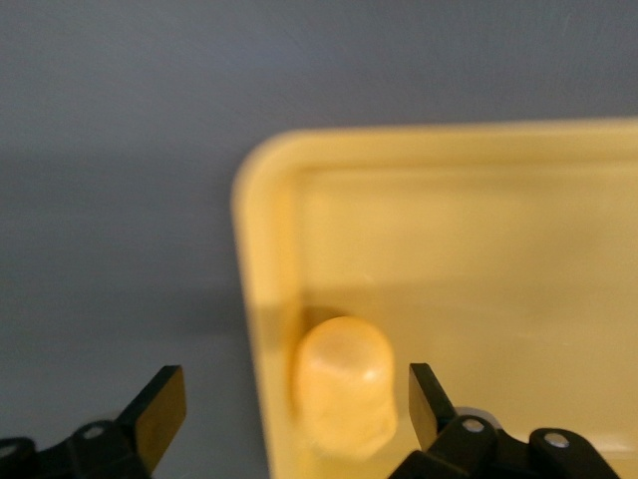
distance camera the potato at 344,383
7.9 inches
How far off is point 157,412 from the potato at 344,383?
4.0 inches
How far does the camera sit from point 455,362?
9.7 inches
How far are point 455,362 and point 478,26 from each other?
7.5 inches
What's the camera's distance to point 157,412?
5.0 inches
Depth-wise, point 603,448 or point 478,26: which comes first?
point 478,26
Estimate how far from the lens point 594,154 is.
7.5 inches
